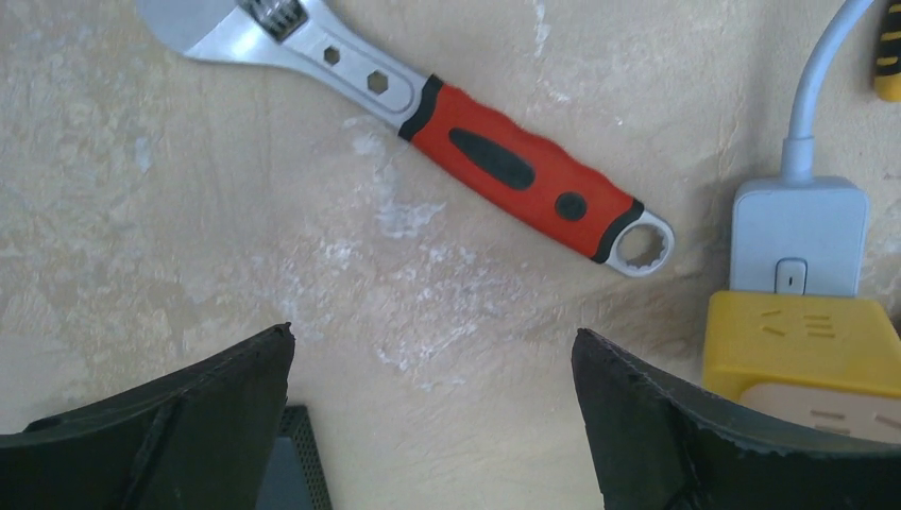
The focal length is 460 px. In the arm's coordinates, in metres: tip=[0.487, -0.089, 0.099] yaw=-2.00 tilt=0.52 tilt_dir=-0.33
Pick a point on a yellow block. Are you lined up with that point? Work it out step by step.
Yellow block: at (799, 340)
Going straight down, the gripper lands at: (448, 257)
Error right in the picture: about 0.130 m
Error up in the picture: about -0.009 m
Picture right, in the arm's axes = (cos(yaw), sin(yaw)) = (cos(-2.00), sin(-2.00)) = (-0.416, -0.909)
Picture up, in the arm's axes = (-sin(yaw), cos(yaw)) = (0.909, -0.416)
Move = error right * picture right + error up * picture up = 0.130 * (-0.416, -0.909) + (-0.009) * (0.909, -0.416) = (-0.062, -0.114) m
Target = tip + move = (0.487, -0.089) + (-0.062, -0.114) = (0.425, -0.203) m
Length of the move = sqrt((-0.062)^2 + (-0.114)^2) = 0.130 m
Lined up (within 0.02 m)? 0.130 >= 0.02, so no
